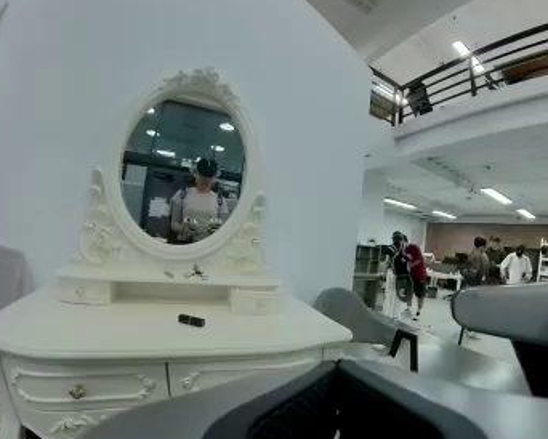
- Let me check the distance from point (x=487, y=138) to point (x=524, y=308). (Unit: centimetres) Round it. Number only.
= 329
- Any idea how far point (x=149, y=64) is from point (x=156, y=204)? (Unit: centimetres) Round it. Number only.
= 53
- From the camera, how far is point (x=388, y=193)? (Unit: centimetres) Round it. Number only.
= 407
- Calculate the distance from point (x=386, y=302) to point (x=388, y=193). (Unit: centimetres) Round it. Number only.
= 204
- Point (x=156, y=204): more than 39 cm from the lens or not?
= Yes.
